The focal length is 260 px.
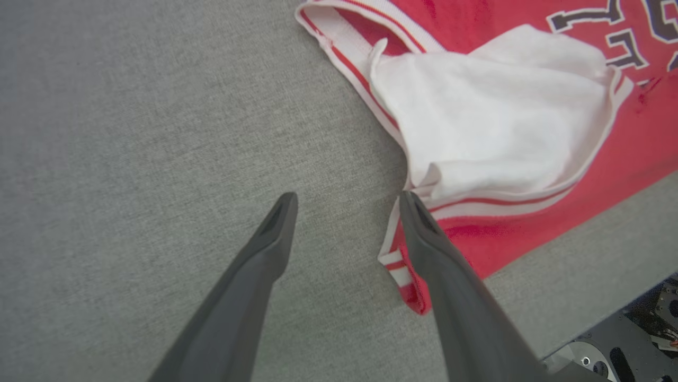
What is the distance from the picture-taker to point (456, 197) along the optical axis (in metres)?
0.12

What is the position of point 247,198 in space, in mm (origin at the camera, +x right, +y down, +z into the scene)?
(-47, 9, 131)

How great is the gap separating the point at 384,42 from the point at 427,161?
2.67 inches

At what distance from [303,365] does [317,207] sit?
8.0 centimetres

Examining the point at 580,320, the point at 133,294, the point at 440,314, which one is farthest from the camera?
the point at 580,320

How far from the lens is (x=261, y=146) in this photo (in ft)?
0.44

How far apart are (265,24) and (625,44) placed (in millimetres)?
226

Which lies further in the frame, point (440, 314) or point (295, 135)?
point (295, 135)

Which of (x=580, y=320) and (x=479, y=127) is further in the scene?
(x=580, y=320)

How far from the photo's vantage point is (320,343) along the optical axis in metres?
0.13

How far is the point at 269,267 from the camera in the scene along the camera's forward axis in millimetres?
76

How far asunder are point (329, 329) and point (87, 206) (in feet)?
0.45

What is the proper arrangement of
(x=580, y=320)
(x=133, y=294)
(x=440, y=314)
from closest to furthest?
(x=440, y=314) < (x=133, y=294) < (x=580, y=320)

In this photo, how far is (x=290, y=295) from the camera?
0.424ft

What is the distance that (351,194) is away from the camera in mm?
135

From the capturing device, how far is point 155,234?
4.98 inches

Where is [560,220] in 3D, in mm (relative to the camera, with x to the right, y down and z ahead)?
(124, 22, 142)

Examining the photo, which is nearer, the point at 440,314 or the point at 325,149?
the point at 440,314

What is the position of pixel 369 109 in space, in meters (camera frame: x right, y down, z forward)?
(0.016, -0.039, 0.140)

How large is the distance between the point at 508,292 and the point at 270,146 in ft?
0.50

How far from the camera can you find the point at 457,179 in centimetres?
10.8

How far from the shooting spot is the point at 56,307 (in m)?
0.12

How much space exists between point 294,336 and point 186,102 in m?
0.13
